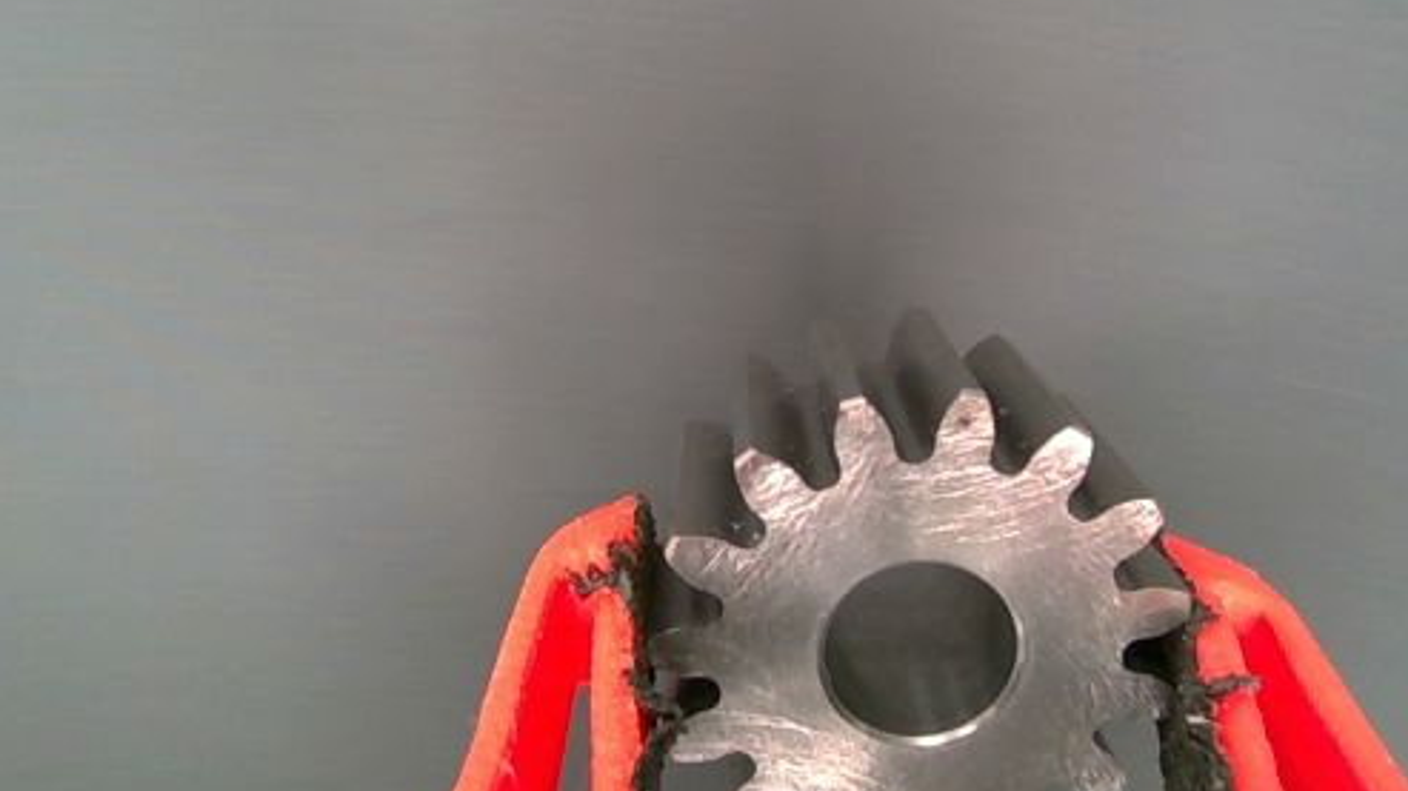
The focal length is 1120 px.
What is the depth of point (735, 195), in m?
0.155
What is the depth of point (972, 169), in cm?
15.6
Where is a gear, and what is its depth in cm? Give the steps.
Pixel: (921, 632)
Opposite edges: (742, 752), (1093, 442)
Span in the image = √((1093 − 742)² + (752 − 442)²) = 468 px
Physical span ≈ 3.6 cm
Depth = focal length × physical span ÷ span in the image = 1120 × 3.6 ÷ 468 = 8.6 cm
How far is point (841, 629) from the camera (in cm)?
9.1
